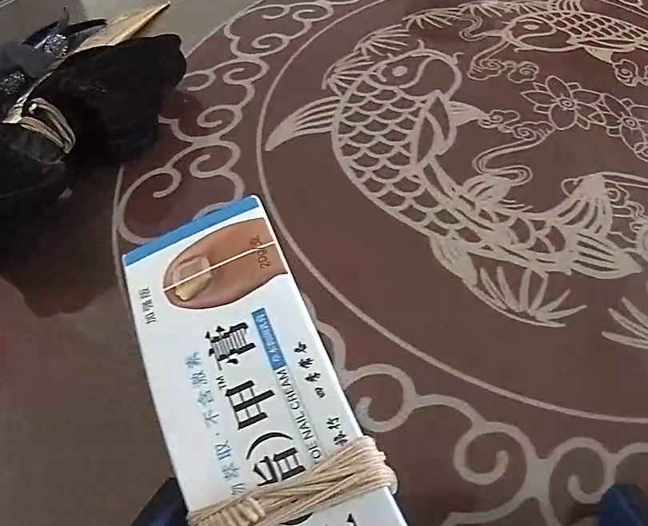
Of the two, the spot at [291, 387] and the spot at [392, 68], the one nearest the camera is the spot at [291, 387].
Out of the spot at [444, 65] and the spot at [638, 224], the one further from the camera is the spot at [444, 65].
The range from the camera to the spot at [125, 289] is 16 cm.
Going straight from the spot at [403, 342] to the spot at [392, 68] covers 13 cm.
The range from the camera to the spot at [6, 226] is 16 cm.
